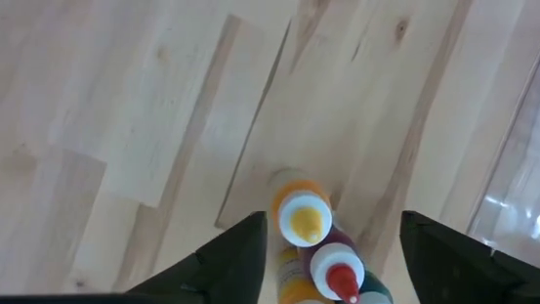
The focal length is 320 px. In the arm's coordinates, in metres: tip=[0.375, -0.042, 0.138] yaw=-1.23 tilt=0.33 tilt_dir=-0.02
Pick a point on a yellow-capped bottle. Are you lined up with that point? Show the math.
Yellow-capped bottle: at (300, 201)
Where the gripper would land: (320, 207)
Error right in the image ≈ -0.009 m
Error up in the image ≈ 0.003 m
Image right, in the arm's axes = (cos(yaw), sin(yaw)) = (cos(-1.23), sin(-1.23)) = (0.334, -0.942)
Image up, in the arm's axes = (-sin(yaw), cos(yaw)) = (0.942, 0.334)
Move = error right × image right + error up × image up = -0.009 × (0.334, -0.942) + 0.003 × (0.942, 0.334) = (0.000, 0.009) m
Target = tip + move = (0.375, -0.042) + (0.000, 0.009) = (0.375, -0.033) m
Distance to move = √(0.000² + 0.009²) = 0.009 m
Lined up (within 0.02 m)? 0.009 < 0.02, so yes
